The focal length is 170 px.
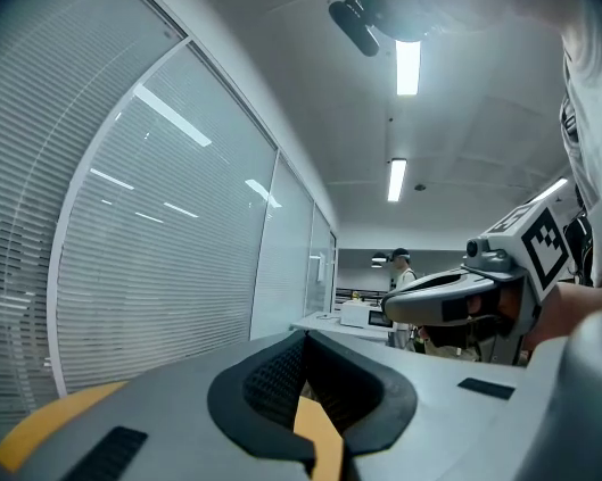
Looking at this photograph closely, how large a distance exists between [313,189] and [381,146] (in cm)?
148.9

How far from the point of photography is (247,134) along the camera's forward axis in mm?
1229

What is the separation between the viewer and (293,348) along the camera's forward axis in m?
0.085

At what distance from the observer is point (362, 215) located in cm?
452.9

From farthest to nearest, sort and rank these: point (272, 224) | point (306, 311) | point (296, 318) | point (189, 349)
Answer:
point (306, 311), point (296, 318), point (272, 224), point (189, 349)

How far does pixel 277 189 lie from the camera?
1.673 m

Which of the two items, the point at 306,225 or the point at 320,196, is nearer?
the point at 306,225

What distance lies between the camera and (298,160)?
2.251 m

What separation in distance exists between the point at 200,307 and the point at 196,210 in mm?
524

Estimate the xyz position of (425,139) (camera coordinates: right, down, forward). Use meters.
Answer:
(2.188, -1.838, 2.430)

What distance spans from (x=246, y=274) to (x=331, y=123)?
258.1 centimetres

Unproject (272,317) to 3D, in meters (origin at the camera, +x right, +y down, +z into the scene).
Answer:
(-0.262, 0.706, 1.467)

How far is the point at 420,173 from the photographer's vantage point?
316.8cm

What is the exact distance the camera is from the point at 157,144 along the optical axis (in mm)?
608

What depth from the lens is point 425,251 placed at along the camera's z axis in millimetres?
3857

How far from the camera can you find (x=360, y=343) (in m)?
0.083

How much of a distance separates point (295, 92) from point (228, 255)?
2.355 metres

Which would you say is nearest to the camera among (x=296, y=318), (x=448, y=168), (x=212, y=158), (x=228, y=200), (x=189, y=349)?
(x=189, y=349)

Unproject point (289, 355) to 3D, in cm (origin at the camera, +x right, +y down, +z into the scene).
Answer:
(-0.6, 6.2, 8.1)

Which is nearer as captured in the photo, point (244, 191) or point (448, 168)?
point (244, 191)

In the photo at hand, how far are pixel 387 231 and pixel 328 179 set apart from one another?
2139 millimetres

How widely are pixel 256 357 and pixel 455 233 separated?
5.516 metres

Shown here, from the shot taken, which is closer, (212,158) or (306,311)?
(212,158)
